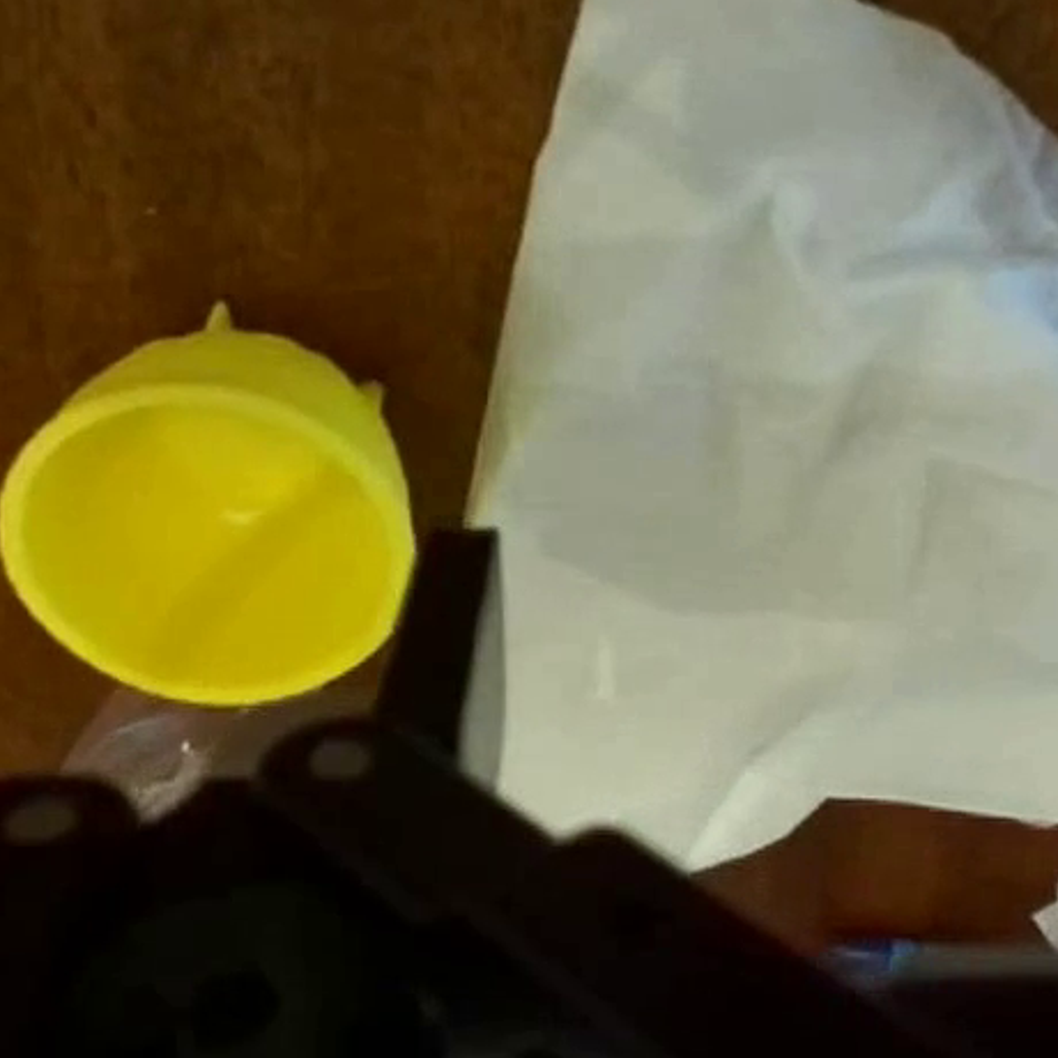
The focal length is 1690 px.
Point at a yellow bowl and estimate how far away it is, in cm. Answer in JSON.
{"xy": [210, 548], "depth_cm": 26.7}
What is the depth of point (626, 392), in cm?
26.3
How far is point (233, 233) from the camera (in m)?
0.256
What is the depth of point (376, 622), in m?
0.253
